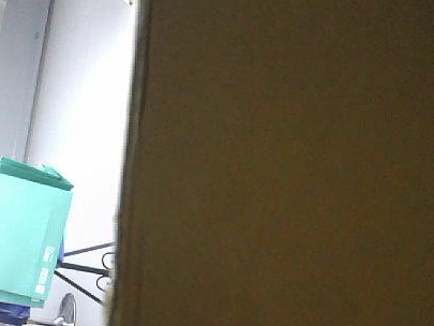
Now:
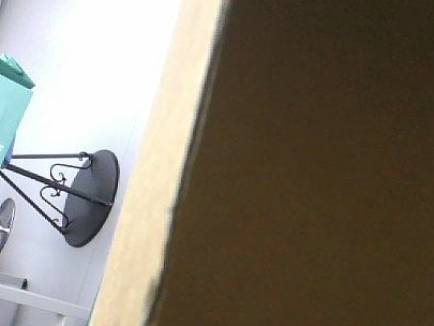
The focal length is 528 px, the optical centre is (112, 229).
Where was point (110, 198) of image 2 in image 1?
hidden
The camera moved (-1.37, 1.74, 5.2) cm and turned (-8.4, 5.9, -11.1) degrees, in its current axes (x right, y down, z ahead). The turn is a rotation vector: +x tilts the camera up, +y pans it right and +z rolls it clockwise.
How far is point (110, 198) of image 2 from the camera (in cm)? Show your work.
Match in image 1: hidden, so can't triangulate
Depth ~ 216.7 cm
